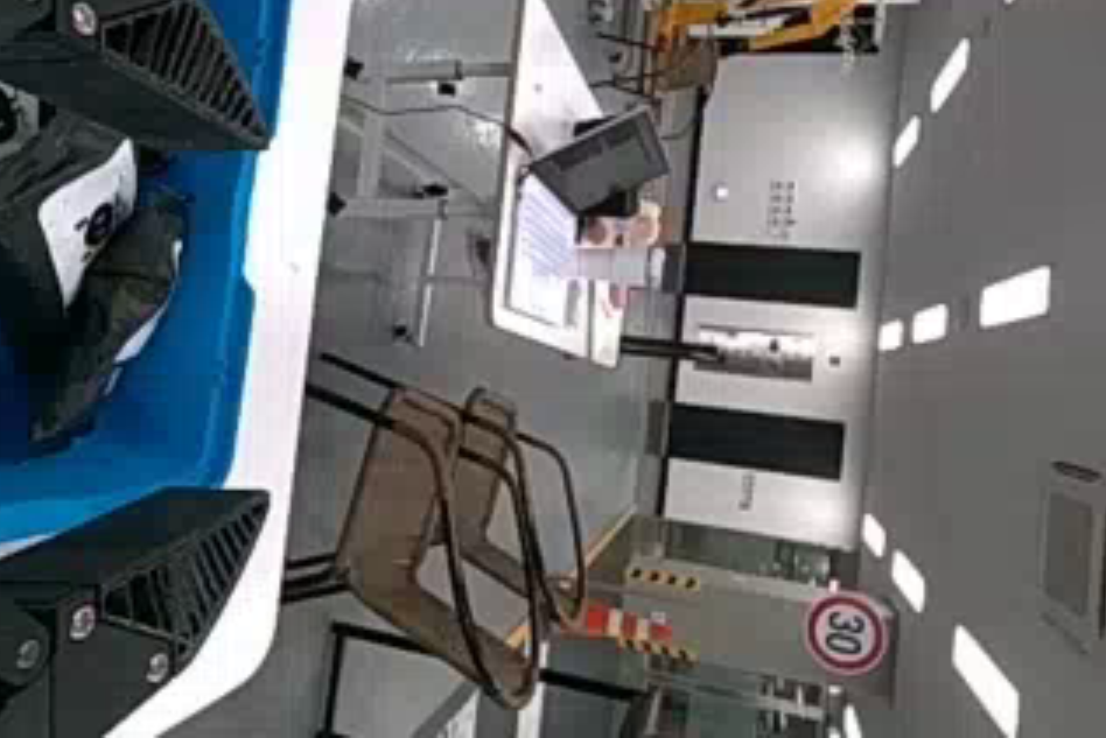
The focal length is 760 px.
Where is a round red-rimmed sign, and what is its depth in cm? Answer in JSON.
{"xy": [845, 624], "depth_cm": 445.5}
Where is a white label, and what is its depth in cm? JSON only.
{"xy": [82, 215], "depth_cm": 33.9}
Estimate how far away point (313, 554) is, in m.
2.093
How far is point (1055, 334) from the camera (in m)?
4.251
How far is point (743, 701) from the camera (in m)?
9.282
